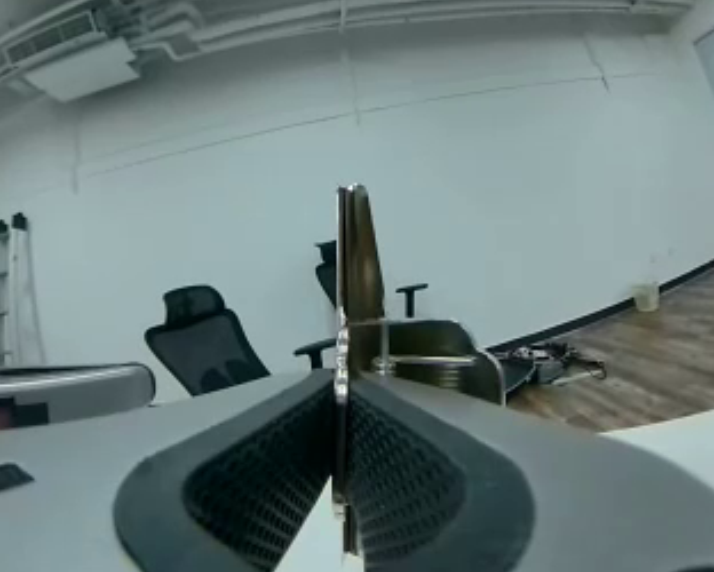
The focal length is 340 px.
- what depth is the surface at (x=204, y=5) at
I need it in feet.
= 6.6
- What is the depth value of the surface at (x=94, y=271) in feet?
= 8.0
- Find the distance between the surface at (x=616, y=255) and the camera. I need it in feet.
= 8.9
